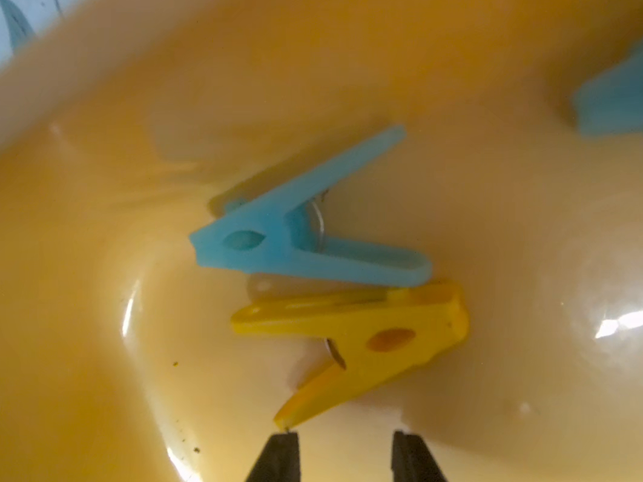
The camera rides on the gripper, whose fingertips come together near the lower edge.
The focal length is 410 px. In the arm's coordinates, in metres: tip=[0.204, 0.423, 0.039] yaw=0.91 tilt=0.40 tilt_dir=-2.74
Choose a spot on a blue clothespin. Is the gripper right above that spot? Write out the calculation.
Blue clothespin: at (301, 244)
Where the gripper would land: (366, 415)
Offset right in the picture ≈ -0.013 m
Offset up in the picture ≈ 0.047 m
Picture right, in the arm's axes = (cos(yaw), sin(yaw)) = (cos(0.91), sin(0.91)) = (0.614, 0.790)
Picture up, in the arm's axes = (-sin(yaw), cos(yaw)) = (-0.790, 0.614)
Move = offset right × picture right + offset up × picture up = -0.013 × (0.614, 0.790) + 0.047 × (-0.790, 0.614) = (-0.045, 0.019) m
Goal = tip + move = (0.204, 0.423) + (-0.045, 0.019) = (0.159, 0.442) m
Length of the move = √((-0.045)² + 0.019²) = 0.049 m
Lined up (within 0.02 m)? 0.049 ≥ 0.02, so no
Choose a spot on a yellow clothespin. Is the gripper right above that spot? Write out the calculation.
Yellow clothespin: at (359, 344)
Where the gripper would land: (366, 415)
Offset right in the picture ≈ -0.001 m
Offset up in the picture ≈ 0.024 m
Picture right, in the arm's axes = (cos(yaw), sin(yaw)) = (cos(0.91), sin(0.91)) = (0.614, 0.790)
Picture up, in the arm's axes = (-sin(yaw), cos(yaw)) = (-0.790, 0.614)
Move = offset right × picture right + offset up × picture up = -0.001 × (0.614, 0.790) + 0.024 × (-0.790, 0.614) = (-0.020, 0.014) m
Goal = tip + move = (0.204, 0.423) + (-0.020, 0.014) = (0.184, 0.437) m
Length of the move = √((-0.020)² + 0.014²) = 0.024 m
Lined up (within 0.02 m)? 0.024 ≥ 0.02, so no
